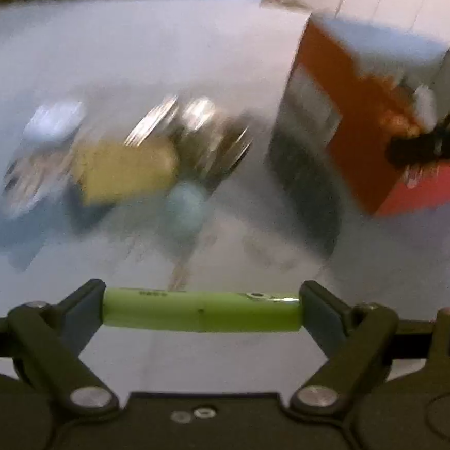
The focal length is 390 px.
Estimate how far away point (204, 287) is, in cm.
26.5
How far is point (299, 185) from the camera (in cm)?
35.3
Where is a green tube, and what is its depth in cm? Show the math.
Pixel: (135, 309)
Opposite edges: (201, 332), (202, 292)
Size in pixels = √((202 − 201)² + (332 − 292)²) = 40 px
Real size ≈ 1.5 cm
Distance from the camera = focal length × real size ÷ size in pixels = 390 × 1.5 ÷ 40 = 14.6 cm
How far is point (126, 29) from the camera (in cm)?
51.1
